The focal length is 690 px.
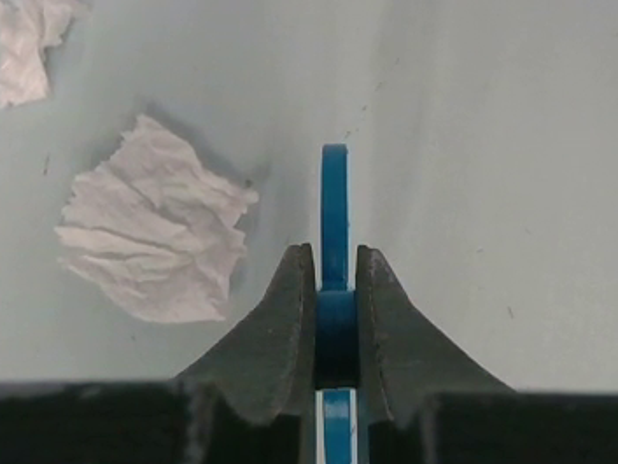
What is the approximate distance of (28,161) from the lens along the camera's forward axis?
0.356m

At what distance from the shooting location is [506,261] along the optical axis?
0.334 meters

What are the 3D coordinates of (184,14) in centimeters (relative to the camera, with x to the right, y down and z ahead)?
(-6.6, -11.6, 36.3)

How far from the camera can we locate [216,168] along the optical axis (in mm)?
349

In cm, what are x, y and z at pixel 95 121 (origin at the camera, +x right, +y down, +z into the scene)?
(-11.0, -5.7, 35.7)

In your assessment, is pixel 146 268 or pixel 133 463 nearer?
pixel 133 463

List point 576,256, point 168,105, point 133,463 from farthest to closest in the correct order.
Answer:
point 168,105
point 576,256
point 133,463

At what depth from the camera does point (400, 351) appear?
90 millimetres

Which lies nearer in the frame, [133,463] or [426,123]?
[133,463]

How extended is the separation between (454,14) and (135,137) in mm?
179

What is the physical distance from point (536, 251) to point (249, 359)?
0.894 feet

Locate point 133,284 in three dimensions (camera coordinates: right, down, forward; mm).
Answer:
(-86, 25, 343)

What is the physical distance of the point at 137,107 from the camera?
0.357 metres

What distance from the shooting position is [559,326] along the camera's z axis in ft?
1.075

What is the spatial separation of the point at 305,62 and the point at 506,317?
0.541 ft

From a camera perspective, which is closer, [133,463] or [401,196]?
[133,463]

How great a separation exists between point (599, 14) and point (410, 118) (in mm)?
118

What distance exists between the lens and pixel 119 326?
341mm

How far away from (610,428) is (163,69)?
35.1 cm

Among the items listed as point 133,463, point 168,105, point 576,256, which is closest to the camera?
point 133,463

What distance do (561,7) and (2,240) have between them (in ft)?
1.027

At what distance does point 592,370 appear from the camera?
324 mm

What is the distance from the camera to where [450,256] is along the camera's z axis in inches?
13.23
